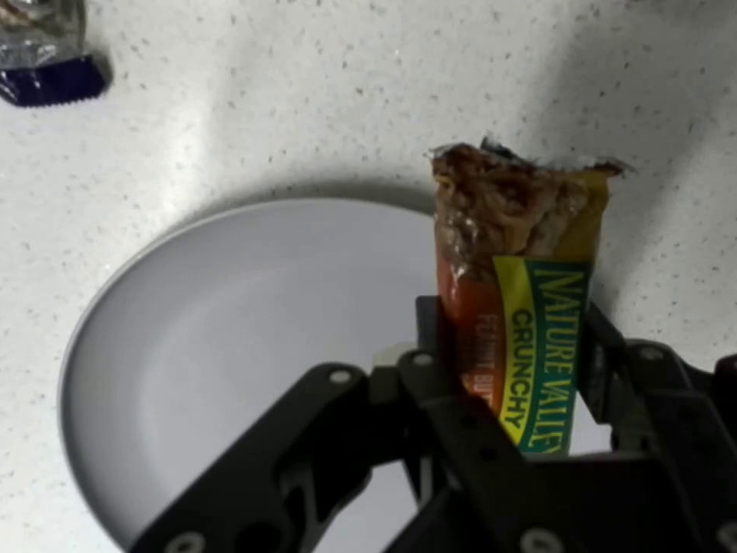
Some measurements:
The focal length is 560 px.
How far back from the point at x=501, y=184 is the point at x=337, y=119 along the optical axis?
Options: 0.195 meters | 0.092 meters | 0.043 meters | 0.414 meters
0.092 meters
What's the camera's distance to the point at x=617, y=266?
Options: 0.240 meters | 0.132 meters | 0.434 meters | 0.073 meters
0.240 meters
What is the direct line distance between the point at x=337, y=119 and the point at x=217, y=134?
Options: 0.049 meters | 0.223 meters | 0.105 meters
0.049 meters
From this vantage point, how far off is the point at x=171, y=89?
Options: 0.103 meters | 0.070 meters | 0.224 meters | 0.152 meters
0.224 meters
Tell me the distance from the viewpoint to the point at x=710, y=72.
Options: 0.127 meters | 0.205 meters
0.205 meters
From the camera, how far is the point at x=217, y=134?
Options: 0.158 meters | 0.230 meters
0.230 meters
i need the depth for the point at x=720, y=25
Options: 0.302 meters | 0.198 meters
0.198 meters
